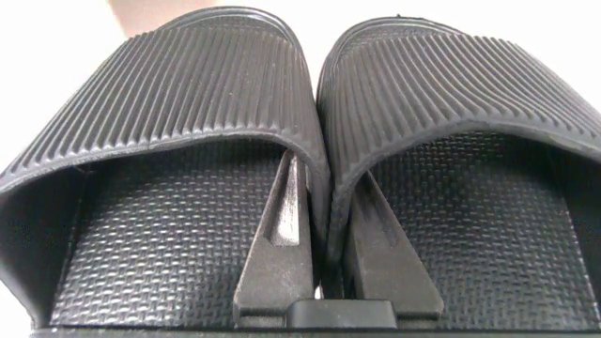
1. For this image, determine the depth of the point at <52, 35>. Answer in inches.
9.7
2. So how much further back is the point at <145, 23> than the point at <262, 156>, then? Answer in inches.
4.5
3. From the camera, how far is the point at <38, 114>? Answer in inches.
12.9
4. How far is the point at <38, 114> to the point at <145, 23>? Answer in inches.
7.7
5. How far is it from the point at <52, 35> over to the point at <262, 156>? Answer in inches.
9.7
